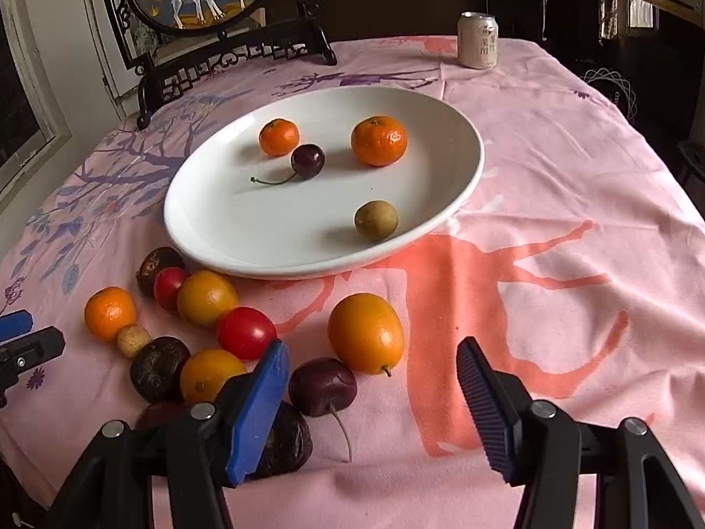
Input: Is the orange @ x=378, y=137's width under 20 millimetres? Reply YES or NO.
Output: NO
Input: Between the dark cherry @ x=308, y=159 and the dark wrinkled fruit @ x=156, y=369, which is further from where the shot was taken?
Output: the dark cherry
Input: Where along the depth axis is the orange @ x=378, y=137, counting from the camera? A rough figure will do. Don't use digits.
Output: two hundred forty-six millimetres
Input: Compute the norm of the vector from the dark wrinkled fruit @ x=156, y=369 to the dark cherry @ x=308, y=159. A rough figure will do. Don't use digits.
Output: one hundred eighty-six millimetres
